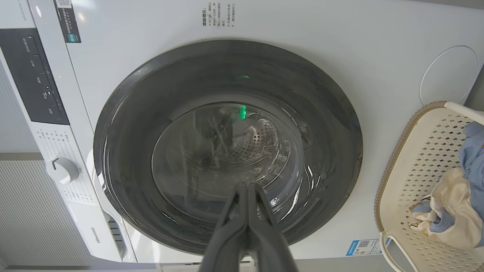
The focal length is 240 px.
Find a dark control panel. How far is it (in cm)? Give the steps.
Pixel: (31, 74)
Edges: (15, 28), (50, 123)
Span in pixels = √((50 - 15)² + (123 - 28)²) = 101 px
Real span ≈ 14.8 cm
Depth = focal length · real span / span in pixels = 240 · 14.8 / 101 = 35.2 cm
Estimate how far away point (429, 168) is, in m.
0.461
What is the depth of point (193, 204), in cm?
51.8
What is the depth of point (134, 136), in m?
0.390
